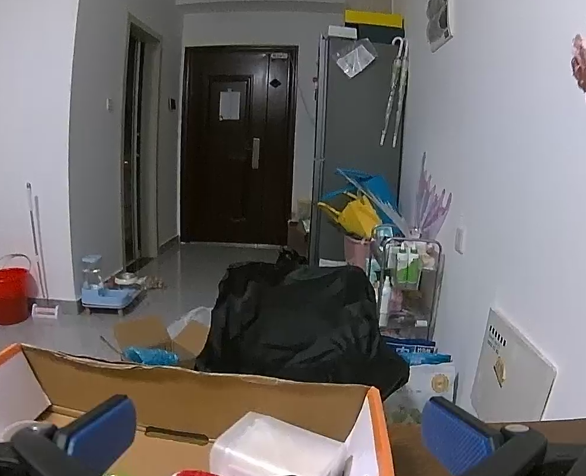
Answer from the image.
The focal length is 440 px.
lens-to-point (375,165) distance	2.78 metres
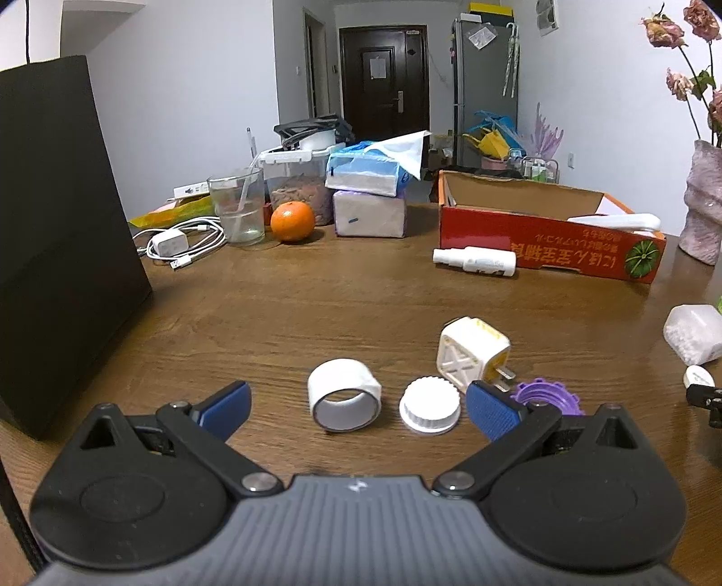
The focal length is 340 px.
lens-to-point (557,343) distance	0.27 metres
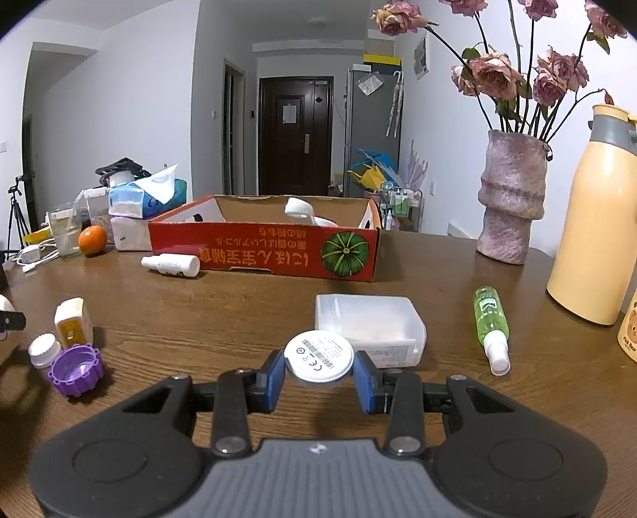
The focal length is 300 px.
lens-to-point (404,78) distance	2.28 metres
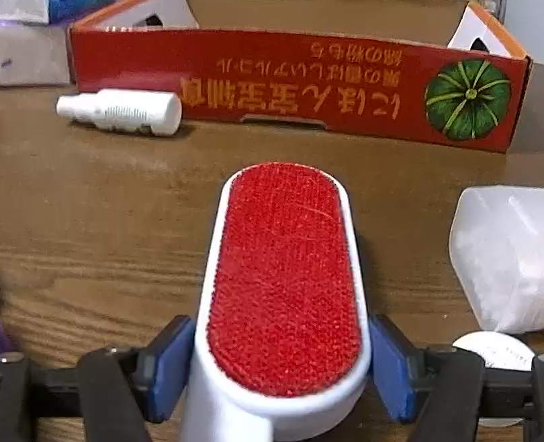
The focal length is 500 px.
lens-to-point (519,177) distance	0.30 metres
